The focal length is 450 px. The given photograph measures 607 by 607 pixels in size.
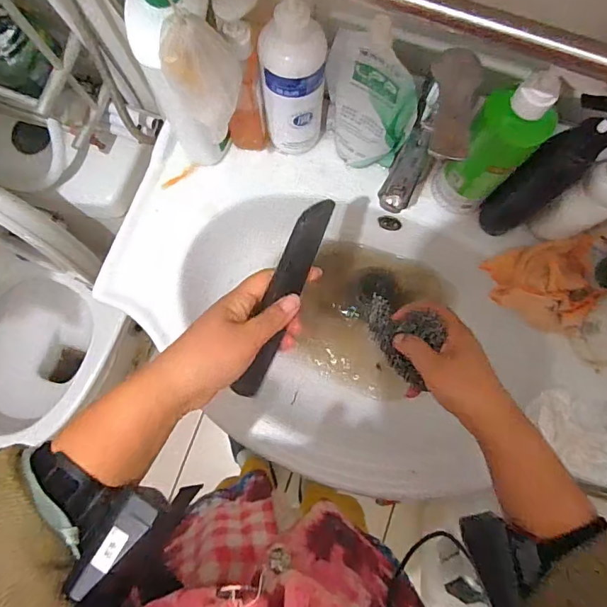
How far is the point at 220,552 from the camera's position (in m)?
0.412

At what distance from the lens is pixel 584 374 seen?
0.511 metres

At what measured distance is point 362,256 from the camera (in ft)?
2.070

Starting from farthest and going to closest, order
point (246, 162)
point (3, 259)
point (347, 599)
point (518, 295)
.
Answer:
1. point (3, 259)
2. point (246, 162)
3. point (518, 295)
4. point (347, 599)

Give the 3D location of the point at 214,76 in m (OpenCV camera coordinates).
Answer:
(-0.073, -0.185, 0.352)

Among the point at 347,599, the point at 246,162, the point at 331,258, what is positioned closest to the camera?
the point at 347,599

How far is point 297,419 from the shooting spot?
55.4 cm

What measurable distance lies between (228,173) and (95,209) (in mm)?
355

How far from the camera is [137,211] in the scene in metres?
0.539

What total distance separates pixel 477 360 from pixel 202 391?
0.238m

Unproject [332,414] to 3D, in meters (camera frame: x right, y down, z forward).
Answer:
(0.036, 0.137, 0.571)

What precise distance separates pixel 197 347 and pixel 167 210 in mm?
266

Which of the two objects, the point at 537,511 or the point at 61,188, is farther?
the point at 61,188

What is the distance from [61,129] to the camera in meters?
0.690

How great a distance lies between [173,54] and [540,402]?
0.492 m

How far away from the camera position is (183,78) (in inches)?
13.60

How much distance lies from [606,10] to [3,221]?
2.460 feet

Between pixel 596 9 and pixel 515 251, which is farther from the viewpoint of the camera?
pixel 515 251

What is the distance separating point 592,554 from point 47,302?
1232 mm

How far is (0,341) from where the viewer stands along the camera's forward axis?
109.9 cm

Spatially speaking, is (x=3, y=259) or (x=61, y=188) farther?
(x=3, y=259)

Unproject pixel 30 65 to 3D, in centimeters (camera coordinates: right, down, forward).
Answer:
(-35.8, -31.2, 56.7)

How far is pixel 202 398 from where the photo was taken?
1.125 feet
